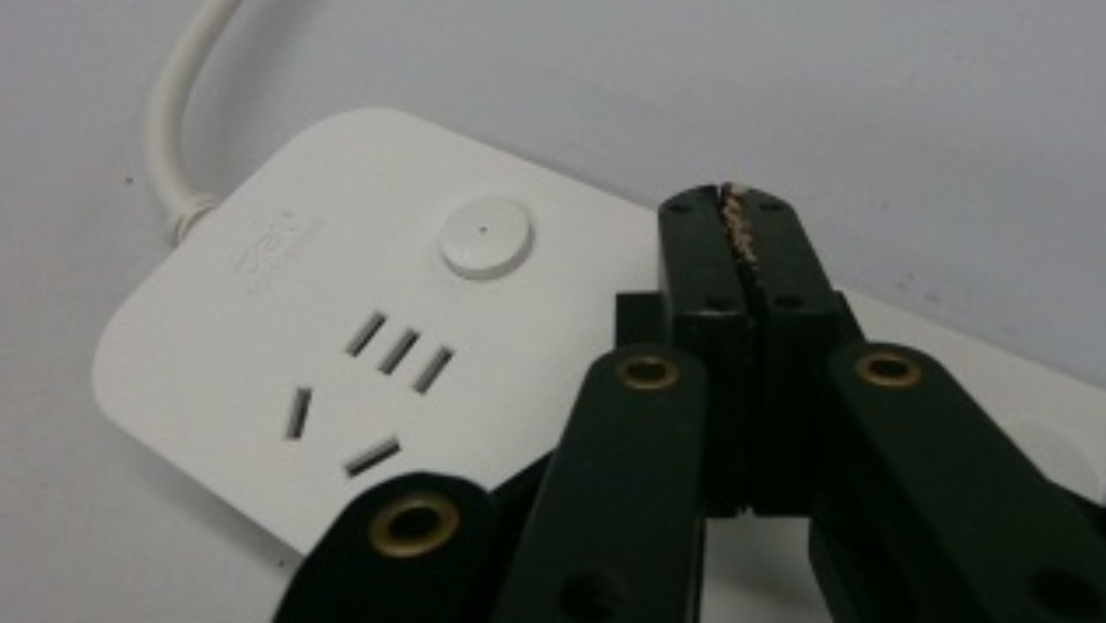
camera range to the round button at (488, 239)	4.7 in
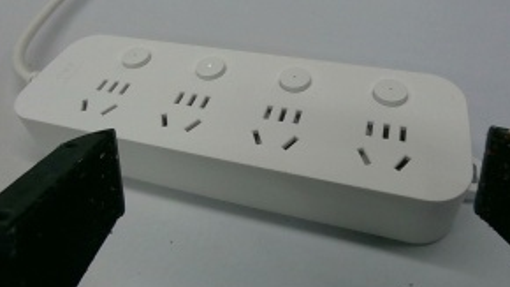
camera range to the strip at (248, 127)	6.2 in
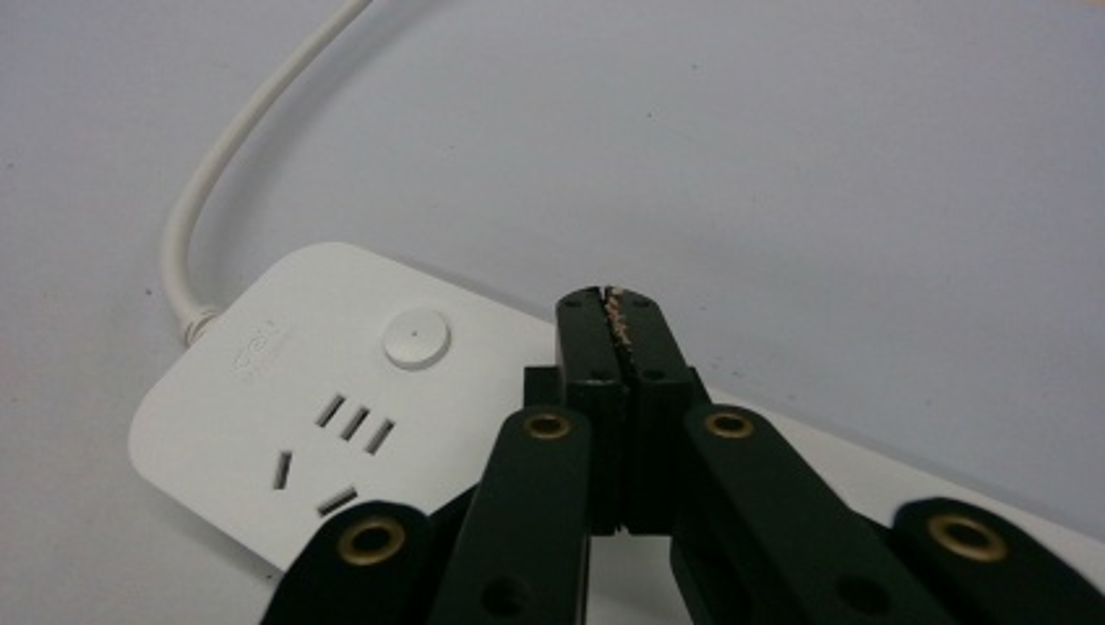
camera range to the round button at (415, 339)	4.7 in
